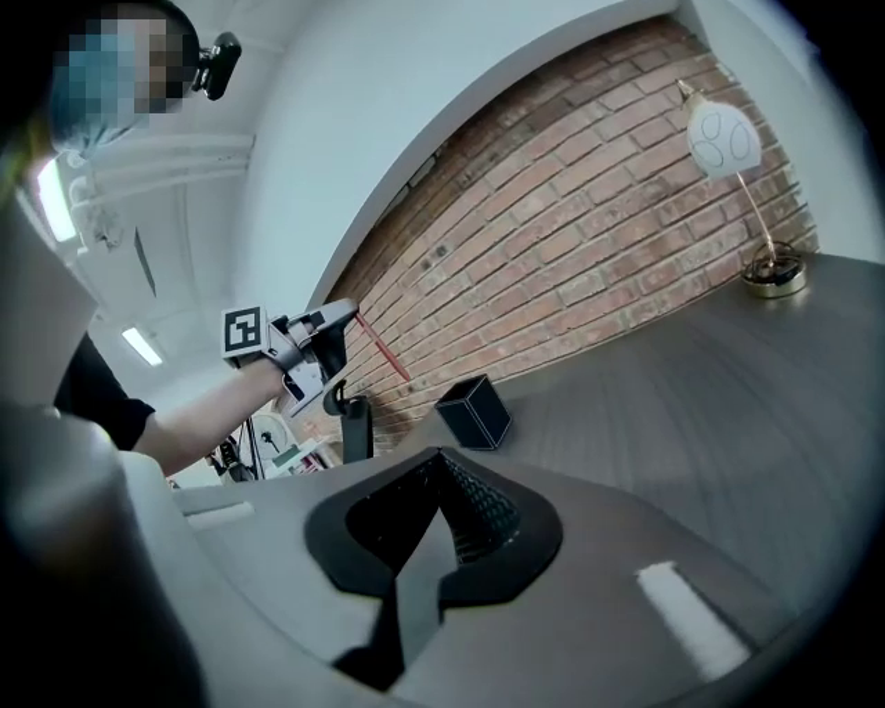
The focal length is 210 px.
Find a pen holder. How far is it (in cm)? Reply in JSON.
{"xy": [473, 412], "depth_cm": 34.8}
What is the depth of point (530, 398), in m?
0.45
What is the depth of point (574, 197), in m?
0.37
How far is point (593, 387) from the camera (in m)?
0.34
